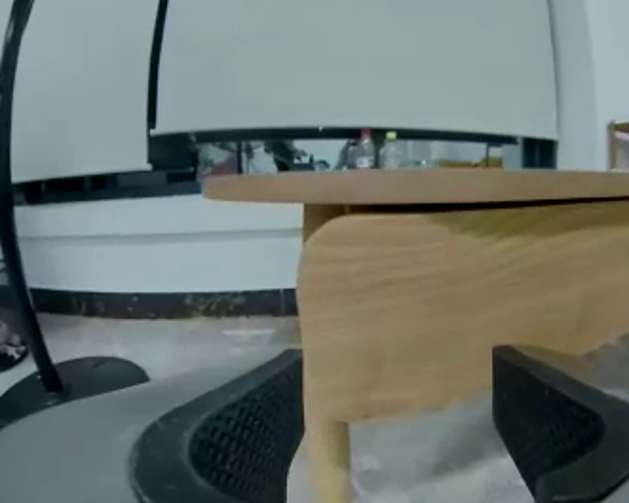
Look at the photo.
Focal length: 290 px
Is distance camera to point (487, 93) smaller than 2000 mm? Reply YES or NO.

YES

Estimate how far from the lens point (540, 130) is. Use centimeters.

93 cm

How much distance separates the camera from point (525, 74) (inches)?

34 in

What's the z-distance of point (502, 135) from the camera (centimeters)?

96 cm

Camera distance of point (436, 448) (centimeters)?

42 cm

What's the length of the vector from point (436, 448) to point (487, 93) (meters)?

1.20 m

